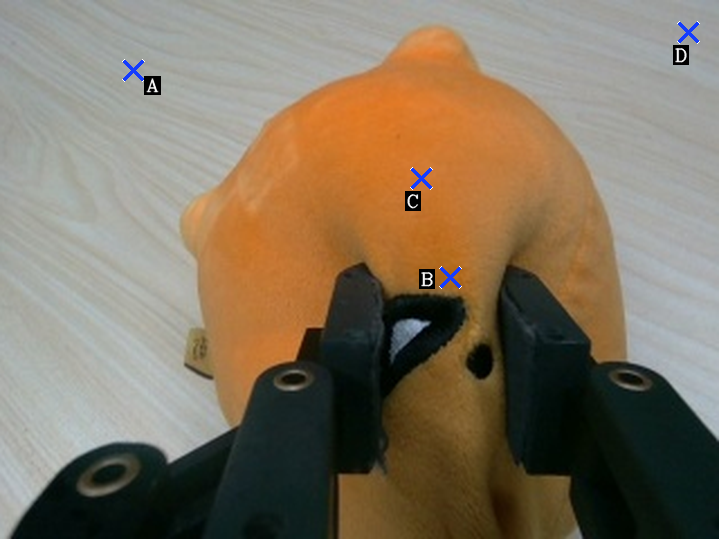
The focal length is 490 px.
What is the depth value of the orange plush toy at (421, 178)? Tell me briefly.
Roughly 0.089 metres.
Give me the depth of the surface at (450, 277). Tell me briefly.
Approximately 0.085 metres.
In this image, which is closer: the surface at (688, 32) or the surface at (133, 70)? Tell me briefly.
Closer: the surface at (688, 32)
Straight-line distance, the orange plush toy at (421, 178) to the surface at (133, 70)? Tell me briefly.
Roughly 0.314 metres in a straight line.
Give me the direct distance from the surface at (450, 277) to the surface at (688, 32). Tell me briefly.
Looks like 0.282 metres.
